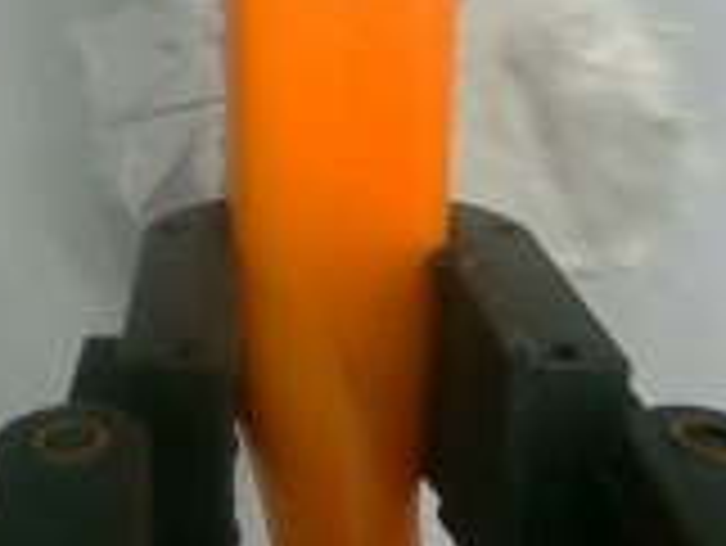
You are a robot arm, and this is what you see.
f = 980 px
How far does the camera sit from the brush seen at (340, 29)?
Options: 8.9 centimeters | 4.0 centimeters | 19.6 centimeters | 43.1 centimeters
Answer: 8.9 centimeters
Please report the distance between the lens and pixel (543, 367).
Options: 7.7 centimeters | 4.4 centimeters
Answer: 7.7 centimeters
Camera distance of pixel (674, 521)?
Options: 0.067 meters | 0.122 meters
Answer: 0.067 meters
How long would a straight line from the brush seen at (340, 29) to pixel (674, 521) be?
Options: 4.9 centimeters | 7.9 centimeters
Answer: 4.9 centimeters
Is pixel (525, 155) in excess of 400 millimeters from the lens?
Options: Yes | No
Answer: No
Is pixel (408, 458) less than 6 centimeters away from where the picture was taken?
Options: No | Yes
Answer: No
